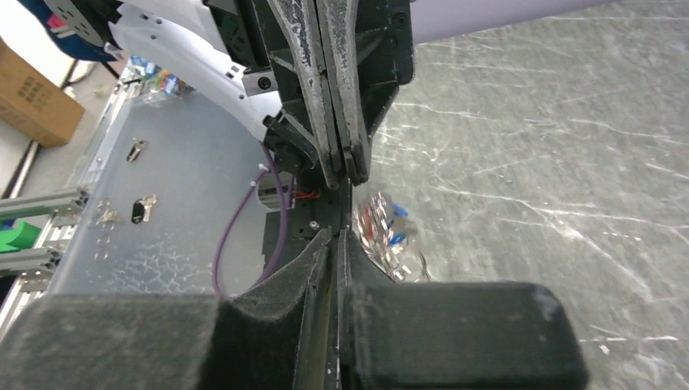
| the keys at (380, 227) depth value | 47 cm |
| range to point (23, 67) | 212 cm |
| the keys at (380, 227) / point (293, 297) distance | 39 cm |
